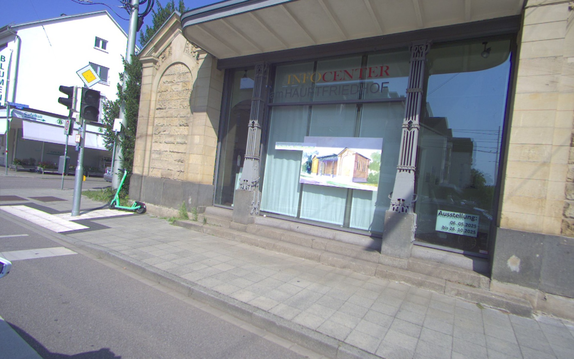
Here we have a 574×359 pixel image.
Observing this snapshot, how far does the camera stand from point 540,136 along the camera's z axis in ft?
13.4

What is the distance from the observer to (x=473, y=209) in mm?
8526

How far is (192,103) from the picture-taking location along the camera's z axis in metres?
7.71

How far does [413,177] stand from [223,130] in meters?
4.93

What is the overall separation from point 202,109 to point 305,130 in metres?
2.73

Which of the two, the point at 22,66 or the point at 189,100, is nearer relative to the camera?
the point at 189,100

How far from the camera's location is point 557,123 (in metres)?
4.02

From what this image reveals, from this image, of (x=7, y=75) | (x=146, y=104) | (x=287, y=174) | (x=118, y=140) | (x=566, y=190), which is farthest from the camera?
(x=7, y=75)

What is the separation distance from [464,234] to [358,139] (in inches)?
98.7

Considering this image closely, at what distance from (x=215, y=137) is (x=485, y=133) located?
25.0ft

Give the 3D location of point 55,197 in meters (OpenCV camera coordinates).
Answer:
(-7.85, 0.32, 9.96)

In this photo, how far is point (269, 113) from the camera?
718cm

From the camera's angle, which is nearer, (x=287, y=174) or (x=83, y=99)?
(x=287, y=174)

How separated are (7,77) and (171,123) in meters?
24.0

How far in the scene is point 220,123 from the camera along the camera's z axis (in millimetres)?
7809

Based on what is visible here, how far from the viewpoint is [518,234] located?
4.14 meters

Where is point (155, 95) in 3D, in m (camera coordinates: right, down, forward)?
(-3.86, -2.57, 8.55)

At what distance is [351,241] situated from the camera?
18.5ft

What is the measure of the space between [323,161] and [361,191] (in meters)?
1.01

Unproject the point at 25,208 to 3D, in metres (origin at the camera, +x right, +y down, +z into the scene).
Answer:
(-7.11, 0.54, 7.99)

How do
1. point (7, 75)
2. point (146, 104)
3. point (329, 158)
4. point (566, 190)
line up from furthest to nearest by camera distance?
point (7, 75) → point (146, 104) → point (329, 158) → point (566, 190)

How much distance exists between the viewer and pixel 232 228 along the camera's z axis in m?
6.78

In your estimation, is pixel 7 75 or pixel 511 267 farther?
pixel 7 75
